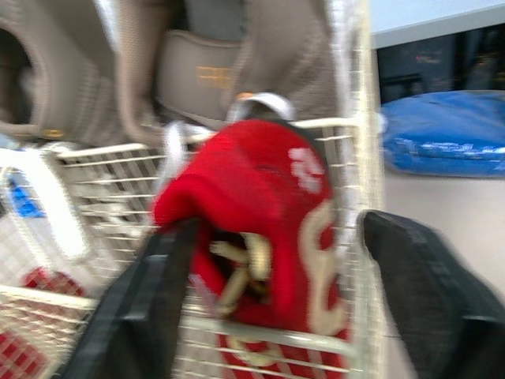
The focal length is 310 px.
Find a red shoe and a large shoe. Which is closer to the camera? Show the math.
Red shoe: pixel (256, 181), depth ≈ 9.3 cm
Large shoe: pixel (193, 55), depth ≈ 13.9 cm
Compare the depths: 9.3 < 13.9
Answer: red shoe
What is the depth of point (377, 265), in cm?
9.7
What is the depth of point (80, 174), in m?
0.194
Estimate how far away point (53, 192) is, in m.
0.170
